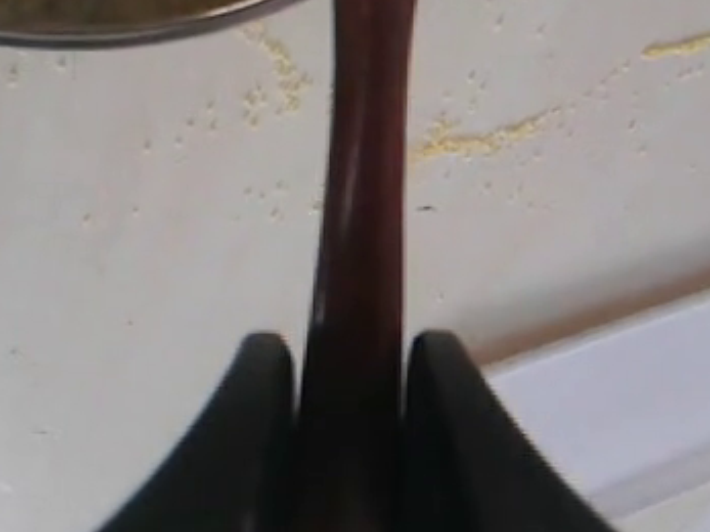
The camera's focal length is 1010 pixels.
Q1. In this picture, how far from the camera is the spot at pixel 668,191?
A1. 36.2 cm

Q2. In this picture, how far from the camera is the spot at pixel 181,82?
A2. 23.6 cm

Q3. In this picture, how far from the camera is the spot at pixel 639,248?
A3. 38.3 cm

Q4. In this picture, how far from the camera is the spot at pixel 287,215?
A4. 28.7 cm

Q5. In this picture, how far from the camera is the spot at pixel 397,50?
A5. 10.6 cm

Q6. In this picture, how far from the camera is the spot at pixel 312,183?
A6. 28.1 cm

